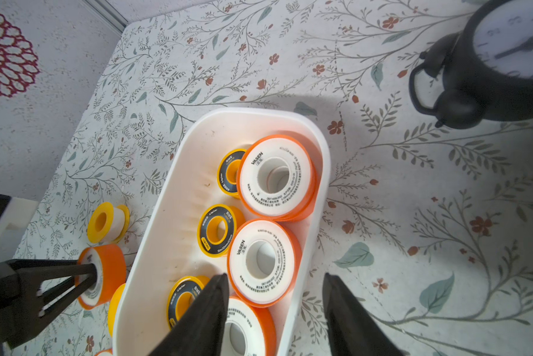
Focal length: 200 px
**Compared with the orange spool at (106, 256), is the clock farther from the camera or closer to it?**
closer

**Could the fingertips reach the yellow sealing tape spool at (106, 229) by traveling at most 14 cm in a straight line? Write 1 for yes and 0 for no.**
0

**For alignment with the gripper, which side of the frame should the clock be shifted toward?**
left

**down or up in the image to keep the gripper away from the clock?**
down

